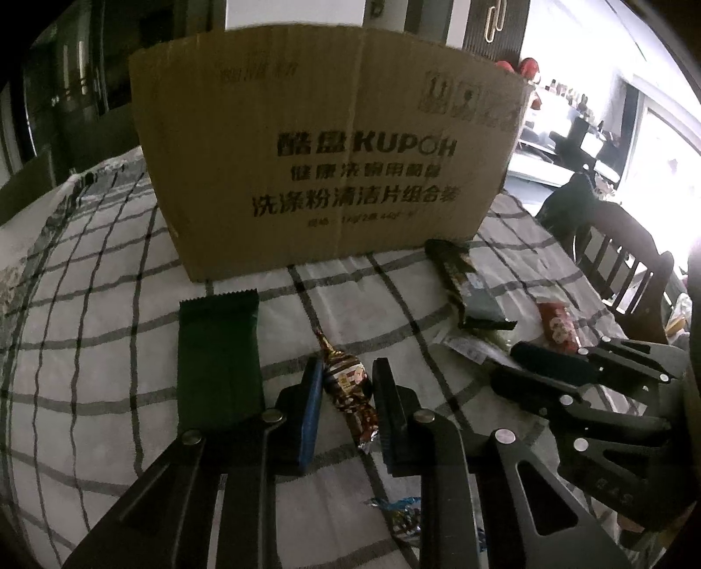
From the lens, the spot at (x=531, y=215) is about 270 millimetres away.
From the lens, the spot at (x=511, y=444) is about 62 millimetres away.
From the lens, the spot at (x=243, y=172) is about 113 millimetres away.
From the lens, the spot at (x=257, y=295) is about 153 millimetres away.
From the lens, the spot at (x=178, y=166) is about 97 millimetres away.
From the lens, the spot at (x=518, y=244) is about 231 millimetres away.
